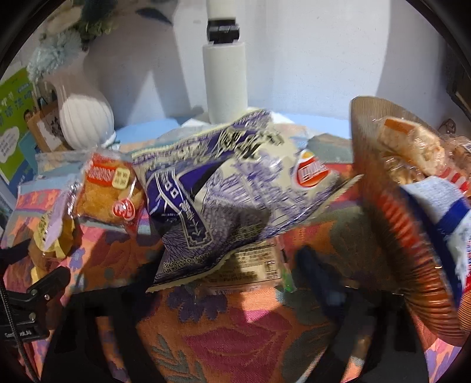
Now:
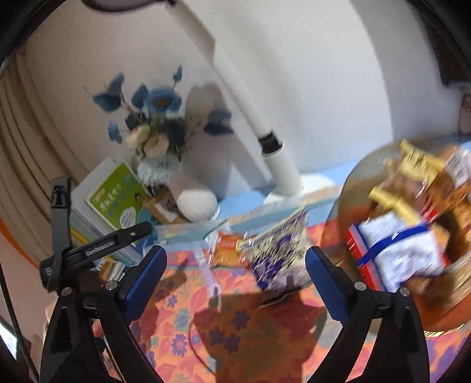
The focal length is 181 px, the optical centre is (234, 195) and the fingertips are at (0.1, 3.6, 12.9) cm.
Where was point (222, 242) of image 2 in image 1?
[93, 169]
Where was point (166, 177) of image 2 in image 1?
[54, 63]
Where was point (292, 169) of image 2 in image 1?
[241, 84]
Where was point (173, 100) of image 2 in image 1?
out of view
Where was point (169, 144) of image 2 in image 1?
[79, 18]
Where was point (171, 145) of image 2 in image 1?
[82, 23]
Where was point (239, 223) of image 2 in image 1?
[138, 149]
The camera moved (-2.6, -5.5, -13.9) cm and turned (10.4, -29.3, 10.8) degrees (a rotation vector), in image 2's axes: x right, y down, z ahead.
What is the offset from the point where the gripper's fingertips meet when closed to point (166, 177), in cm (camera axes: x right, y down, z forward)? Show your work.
Match in image 1: (54, 63)
Lens distortion: too large to triangulate
Depth by eye ≈ 33.4 cm
Right of the camera ≈ -13.1 cm
Down from the camera ≈ -3.5 cm
From the fingertips = (right, down, depth) - fingertips = (-13.1, -3.5, 33.4) - (0.1, 3.6, 12.9) = (-13.2, -7.1, 20.5) cm
Between the fingers? no
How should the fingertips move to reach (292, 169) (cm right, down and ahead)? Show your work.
Match in image 1: (241, 84)
Lens distortion: too large to triangulate
Depth by eye ≈ 30.7 cm
Right of the camera ≈ 10.3 cm
Down from the camera ≈ -4.6 cm
From the fingertips = (right, down, depth) - fingertips = (10.3, -4.6, 30.7) - (0.1, 3.6, 12.9) = (10.2, -8.2, 17.8) cm
Between the fingers? no
